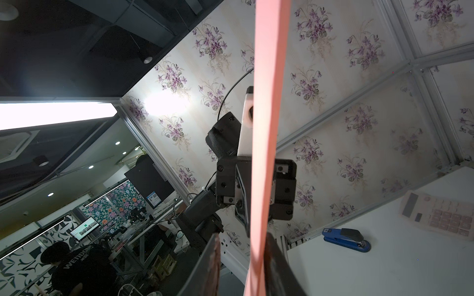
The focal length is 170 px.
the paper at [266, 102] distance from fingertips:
7.5 cm.
